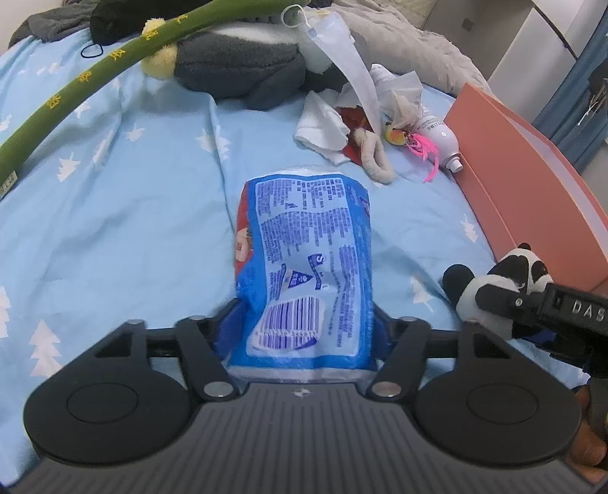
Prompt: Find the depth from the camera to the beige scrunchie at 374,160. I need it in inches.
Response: 11.3 in

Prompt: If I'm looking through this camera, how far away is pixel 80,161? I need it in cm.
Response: 18.3 cm

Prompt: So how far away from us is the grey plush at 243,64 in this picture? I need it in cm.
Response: 24.8 cm

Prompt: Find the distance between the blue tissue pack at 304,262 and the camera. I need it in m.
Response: 0.132 m

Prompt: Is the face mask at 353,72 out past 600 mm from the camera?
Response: No

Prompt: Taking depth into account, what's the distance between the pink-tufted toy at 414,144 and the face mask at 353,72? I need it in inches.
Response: 4.8 in

